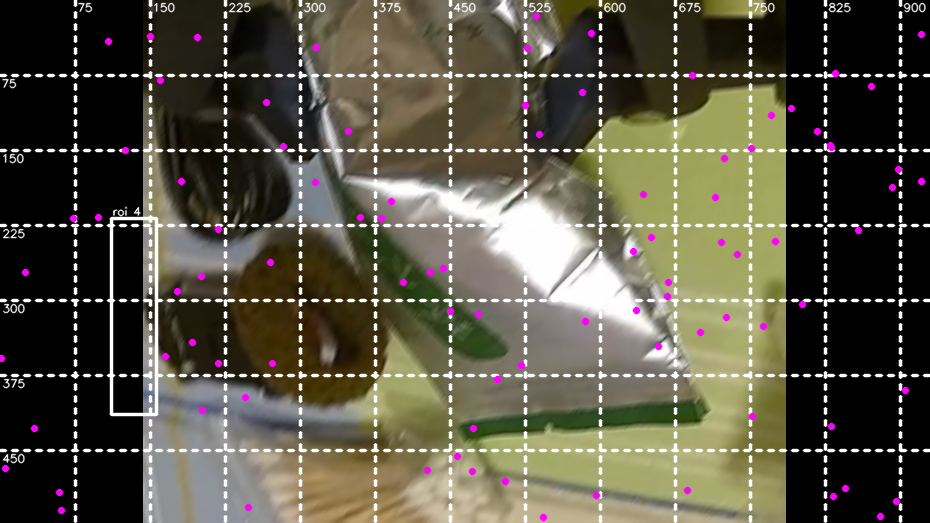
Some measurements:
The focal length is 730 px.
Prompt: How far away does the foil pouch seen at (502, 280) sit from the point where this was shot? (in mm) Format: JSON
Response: {"estimate_mm": 141}

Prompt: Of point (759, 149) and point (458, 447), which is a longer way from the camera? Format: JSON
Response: {"estimate": "point (458, 447)"}

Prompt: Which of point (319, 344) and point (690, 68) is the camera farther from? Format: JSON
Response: {"estimate": "point (319, 344)"}

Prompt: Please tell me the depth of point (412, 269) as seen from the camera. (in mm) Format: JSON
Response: {"estimate_mm": 143}

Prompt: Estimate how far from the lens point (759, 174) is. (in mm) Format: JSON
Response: {"estimate_mm": 179}

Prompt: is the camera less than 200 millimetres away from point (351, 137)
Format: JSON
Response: {"estimate": true}

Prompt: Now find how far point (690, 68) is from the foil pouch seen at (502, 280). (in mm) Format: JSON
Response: {"estimate_mm": 62}

